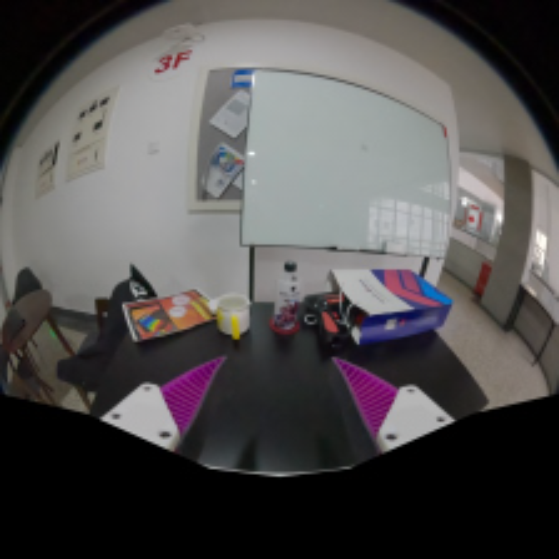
Q: Depth check: which is nearer the camera, the spot at pixel (313, 270) or the spot at pixel (123, 333)? Answer in a sentence.
A: For the spot at pixel (313, 270) versus the spot at pixel (123, 333), closer to the camera is the spot at pixel (123, 333).
Q: How far away from the viewer does the spot at pixel (452, 200) sit? Tell me briefly.
A: The depth of the spot at pixel (452, 200) is 1.367 meters.
Q: How far back from the lens is the spot at pixel (255, 452)? Answer in a sentence.
A: The z-distance from the camera to the spot at pixel (255, 452) is 0.279 meters.
Q: Please tell me whether the spot at pixel (131, 170) or the spot at pixel (170, 425) is farther from the camera. Answer in a sentence.
A: When the spot at pixel (131, 170) and the spot at pixel (170, 425) are compared by camera distance, the farther is the spot at pixel (131, 170).
Q: How far into the scene is the spot at pixel (415, 225), counting from the camera? Answer in a sentence.
A: The distance between the lens and the spot at pixel (415, 225) is 0.987 meters.
